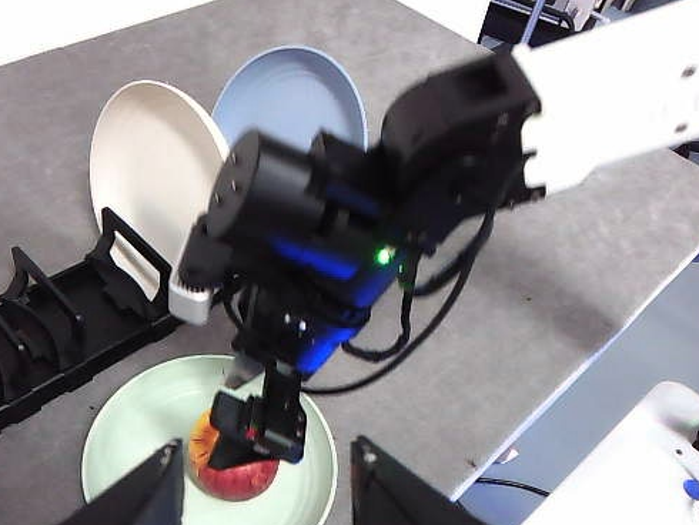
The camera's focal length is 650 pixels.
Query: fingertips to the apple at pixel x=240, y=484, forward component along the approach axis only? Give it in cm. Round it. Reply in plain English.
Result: The remaining forward travel before the fingers are even with the apple at pixel x=240, y=484 is 29 centimeters.
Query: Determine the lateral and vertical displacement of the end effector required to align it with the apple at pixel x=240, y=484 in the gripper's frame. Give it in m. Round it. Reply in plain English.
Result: To line the gripper up with the apple at pixel x=240, y=484 in its own frame, it should move 0.02 meters left and 0.20 meters down.
